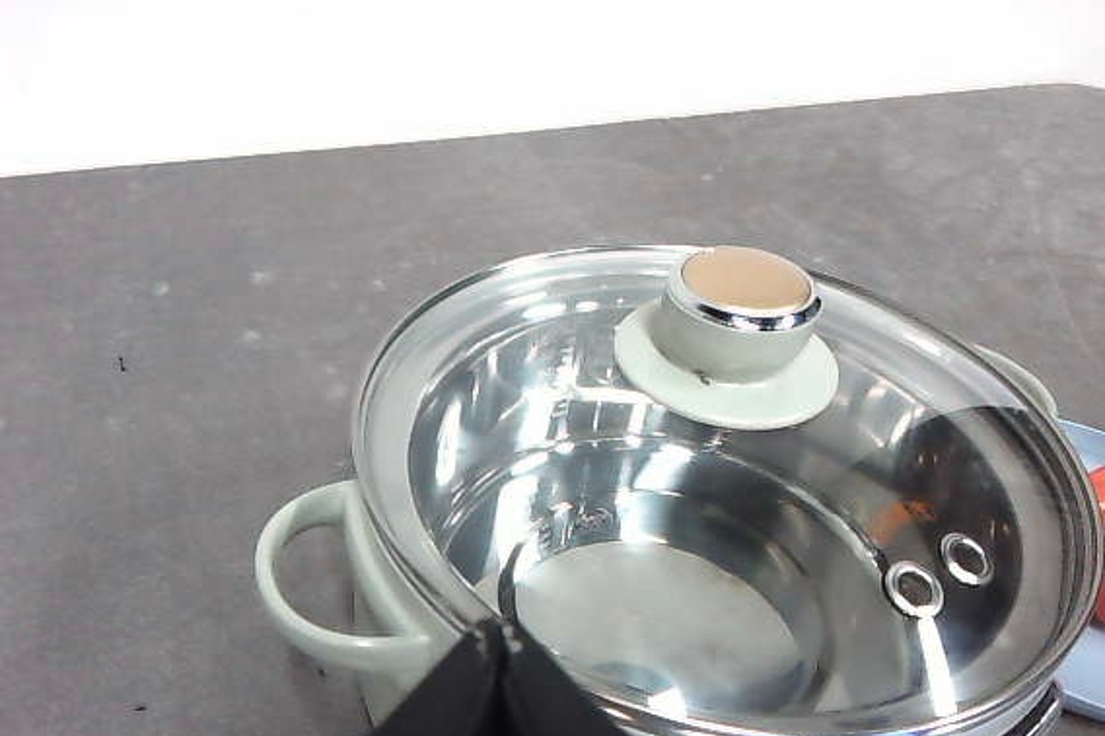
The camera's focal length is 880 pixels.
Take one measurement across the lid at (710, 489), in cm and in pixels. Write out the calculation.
Physical size ≈ 22.9 cm
Endpoints: (395, 331), (1054, 661)
Size in the image = √((1054 - 395)² + (661 - 331)²) = 737 px
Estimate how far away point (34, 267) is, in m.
0.600
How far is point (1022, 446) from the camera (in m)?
0.301
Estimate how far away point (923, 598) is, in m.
0.301
